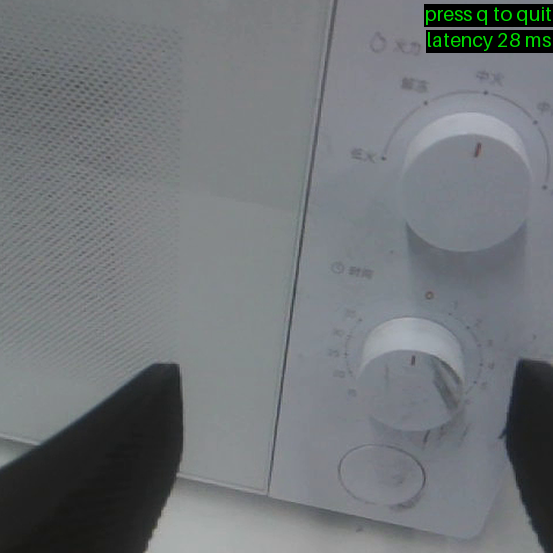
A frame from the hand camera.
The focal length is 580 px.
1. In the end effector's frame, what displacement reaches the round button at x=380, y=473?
right 0.016 meters / down 0.100 meters / forward 0.092 meters
